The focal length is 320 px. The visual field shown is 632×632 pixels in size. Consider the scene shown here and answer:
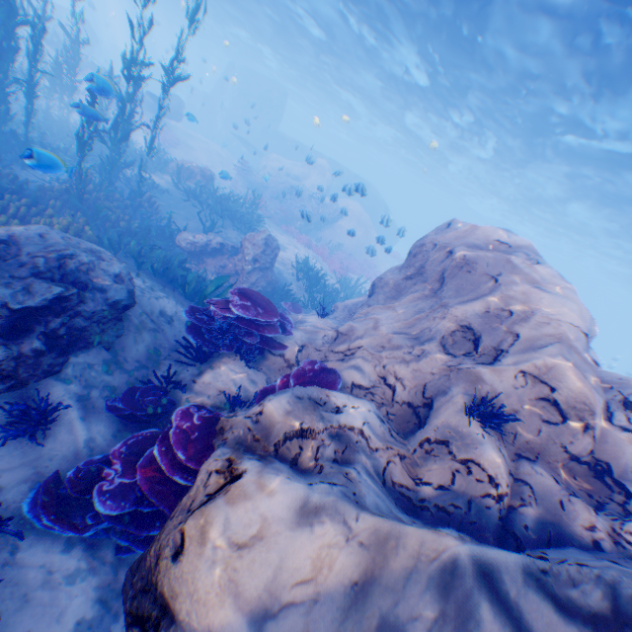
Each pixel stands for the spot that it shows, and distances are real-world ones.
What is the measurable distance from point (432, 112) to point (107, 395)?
2926cm

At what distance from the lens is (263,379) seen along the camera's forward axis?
5.51 m

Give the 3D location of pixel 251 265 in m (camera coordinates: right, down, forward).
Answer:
(-2.29, -1.80, 11.20)

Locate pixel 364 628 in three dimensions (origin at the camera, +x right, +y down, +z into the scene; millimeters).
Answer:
(318, 2030, 2053)

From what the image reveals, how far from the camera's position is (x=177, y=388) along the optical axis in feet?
16.2

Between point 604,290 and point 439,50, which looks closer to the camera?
point 439,50

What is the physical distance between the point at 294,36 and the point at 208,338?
30.9 m

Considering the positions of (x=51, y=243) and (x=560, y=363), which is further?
(x=51, y=243)

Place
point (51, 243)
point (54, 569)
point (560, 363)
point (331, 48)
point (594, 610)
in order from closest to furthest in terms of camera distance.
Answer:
point (594, 610) < point (54, 569) < point (560, 363) < point (51, 243) < point (331, 48)

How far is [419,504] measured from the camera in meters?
3.86

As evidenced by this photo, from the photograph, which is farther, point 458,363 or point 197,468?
point 458,363

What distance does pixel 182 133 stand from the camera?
25375mm

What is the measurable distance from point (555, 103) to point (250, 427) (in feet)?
66.8

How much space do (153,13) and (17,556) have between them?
2916 inches

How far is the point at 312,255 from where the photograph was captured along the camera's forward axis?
63.5 ft

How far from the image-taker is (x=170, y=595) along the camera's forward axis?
7.44 ft

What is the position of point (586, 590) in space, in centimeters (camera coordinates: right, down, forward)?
(170, 173, 199)

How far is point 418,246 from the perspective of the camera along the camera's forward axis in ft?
27.4

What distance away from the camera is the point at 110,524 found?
140 inches

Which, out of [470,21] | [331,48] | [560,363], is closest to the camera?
[560,363]

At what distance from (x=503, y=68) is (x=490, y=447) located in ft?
60.8

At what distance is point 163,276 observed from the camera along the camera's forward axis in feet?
29.9

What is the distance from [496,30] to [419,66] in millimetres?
7333
